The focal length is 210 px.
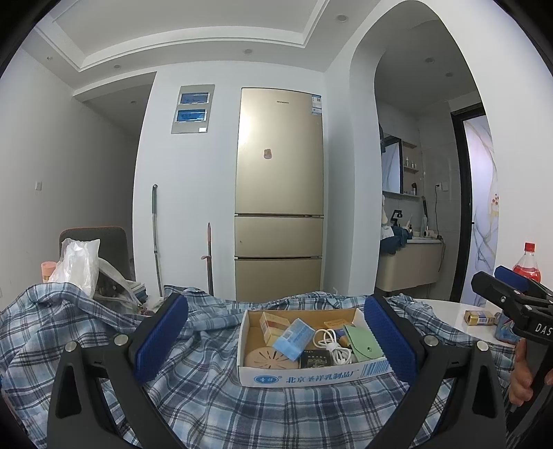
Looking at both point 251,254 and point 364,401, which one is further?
point 251,254

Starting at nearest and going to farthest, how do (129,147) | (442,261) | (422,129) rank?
1. (442,261)
2. (422,129)
3. (129,147)

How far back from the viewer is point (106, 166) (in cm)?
233.5

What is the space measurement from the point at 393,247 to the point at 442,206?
0.991 meters

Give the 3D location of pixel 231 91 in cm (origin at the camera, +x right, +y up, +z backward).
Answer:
(-41.3, 128.2, -157.8)

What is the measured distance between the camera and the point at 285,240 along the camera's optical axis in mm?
1243

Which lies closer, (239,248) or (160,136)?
(239,248)

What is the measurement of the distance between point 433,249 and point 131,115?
4080 mm

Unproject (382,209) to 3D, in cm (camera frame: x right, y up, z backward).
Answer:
(77.4, 17.4, -142.2)

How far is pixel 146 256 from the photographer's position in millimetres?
1581

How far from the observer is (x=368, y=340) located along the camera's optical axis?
30.4 centimetres

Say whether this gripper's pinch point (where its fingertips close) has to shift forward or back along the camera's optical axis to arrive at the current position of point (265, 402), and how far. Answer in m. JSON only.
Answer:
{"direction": "forward", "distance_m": 0.078}

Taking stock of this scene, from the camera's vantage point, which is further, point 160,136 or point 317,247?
point 160,136

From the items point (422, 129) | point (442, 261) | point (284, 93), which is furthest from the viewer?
point (422, 129)

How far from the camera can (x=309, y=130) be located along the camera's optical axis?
3.961 ft

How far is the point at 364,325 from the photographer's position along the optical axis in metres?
0.377

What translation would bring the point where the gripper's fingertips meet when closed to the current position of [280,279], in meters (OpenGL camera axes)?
(0.020, -0.244, -1.127)

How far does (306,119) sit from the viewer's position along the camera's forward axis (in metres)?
1.199

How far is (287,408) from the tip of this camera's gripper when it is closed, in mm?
195

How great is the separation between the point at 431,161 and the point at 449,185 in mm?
385

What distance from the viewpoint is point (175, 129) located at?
1.531 metres

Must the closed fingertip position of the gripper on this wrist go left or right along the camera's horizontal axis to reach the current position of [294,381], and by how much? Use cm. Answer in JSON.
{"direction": "right", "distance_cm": 2.5}

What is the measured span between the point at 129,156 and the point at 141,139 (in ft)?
6.639

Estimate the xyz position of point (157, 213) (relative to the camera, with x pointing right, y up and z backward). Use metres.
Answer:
(-0.996, 0.167, -1.576)

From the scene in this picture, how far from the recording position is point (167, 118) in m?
1.506

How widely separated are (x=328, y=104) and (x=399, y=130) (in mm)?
892

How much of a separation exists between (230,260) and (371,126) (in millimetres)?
1554
